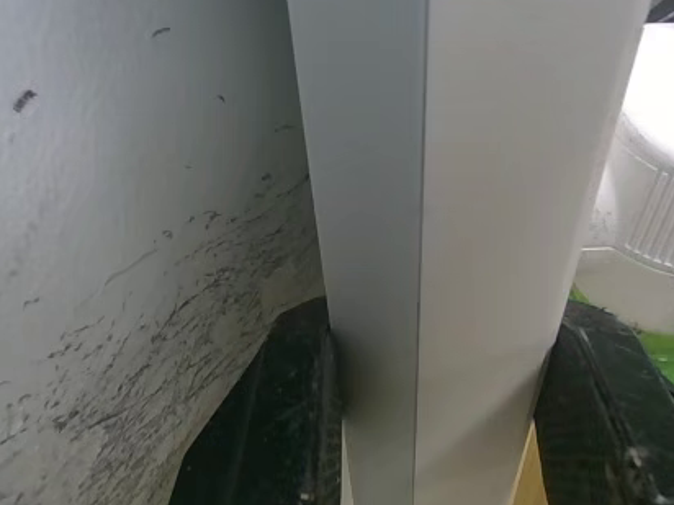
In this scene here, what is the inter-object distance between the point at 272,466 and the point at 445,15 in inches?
1.75

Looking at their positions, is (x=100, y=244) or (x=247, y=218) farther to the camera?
(x=247, y=218)

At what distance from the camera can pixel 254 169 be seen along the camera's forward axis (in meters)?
0.104

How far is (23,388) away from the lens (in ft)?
0.246

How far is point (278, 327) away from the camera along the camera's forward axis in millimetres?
85

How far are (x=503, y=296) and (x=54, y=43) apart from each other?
5.3cm

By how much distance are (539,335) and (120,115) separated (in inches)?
2.15

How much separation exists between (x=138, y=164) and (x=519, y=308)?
0.159 ft

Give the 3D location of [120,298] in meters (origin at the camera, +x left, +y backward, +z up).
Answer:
(0.028, -0.084, -0.006)

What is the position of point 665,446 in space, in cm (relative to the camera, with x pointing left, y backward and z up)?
(-3.1, -5.9, -1.9)

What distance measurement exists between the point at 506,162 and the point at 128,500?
80 millimetres

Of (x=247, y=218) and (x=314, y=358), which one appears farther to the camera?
(x=247, y=218)

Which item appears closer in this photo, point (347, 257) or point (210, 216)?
point (347, 257)

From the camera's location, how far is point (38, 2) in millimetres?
62

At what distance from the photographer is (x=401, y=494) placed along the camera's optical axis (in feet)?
0.324

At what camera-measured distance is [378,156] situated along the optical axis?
62 mm

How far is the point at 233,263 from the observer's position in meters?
0.107

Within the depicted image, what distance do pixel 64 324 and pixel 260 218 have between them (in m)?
0.041

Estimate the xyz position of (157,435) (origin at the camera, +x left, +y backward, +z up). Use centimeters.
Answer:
(2.8, -10.3, -2.9)

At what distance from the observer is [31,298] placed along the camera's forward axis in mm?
71

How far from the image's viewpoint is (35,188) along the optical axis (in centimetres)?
6.7
